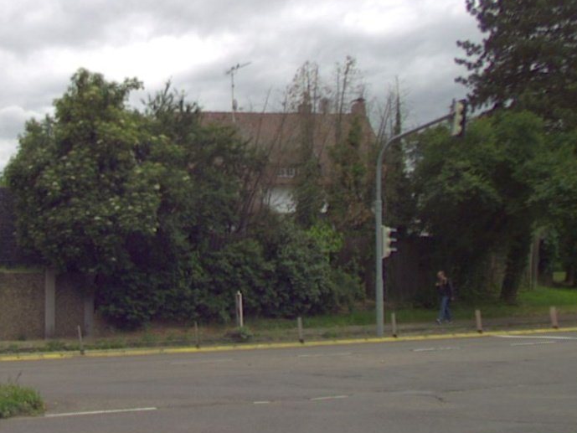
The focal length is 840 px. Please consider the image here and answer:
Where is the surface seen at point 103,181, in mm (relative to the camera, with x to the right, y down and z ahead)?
(-5316, -1018, 23725)

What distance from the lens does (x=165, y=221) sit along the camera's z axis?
24.7m

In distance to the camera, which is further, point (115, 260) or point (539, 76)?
point (539, 76)

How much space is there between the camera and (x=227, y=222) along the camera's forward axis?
28.9 meters

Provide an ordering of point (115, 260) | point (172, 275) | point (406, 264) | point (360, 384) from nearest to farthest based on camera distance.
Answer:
point (360, 384) < point (115, 260) < point (172, 275) < point (406, 264)

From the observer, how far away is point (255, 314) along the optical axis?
29.1 m

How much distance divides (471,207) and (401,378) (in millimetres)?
21938

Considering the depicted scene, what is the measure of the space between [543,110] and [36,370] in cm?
2614

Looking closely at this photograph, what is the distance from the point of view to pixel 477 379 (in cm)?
1312

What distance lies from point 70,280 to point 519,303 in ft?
70.8

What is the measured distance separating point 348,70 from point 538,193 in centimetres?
780

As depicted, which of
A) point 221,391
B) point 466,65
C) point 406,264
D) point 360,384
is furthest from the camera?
point 466,65

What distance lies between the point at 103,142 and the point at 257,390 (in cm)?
1368

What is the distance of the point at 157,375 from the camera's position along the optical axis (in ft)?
45.7

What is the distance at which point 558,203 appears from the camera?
31353mm

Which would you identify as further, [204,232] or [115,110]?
[204,232]

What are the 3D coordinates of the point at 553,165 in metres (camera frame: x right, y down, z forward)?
(8.99, -1.70, 32.46)

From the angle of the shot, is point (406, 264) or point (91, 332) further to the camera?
point (406, 264)

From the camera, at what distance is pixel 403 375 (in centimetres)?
1389

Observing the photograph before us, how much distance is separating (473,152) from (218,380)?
21.1 metres

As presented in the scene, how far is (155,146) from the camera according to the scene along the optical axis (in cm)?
2475

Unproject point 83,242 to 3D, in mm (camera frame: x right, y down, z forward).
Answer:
(-5871, 704, 23555)

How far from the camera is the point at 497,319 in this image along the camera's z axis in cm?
3418
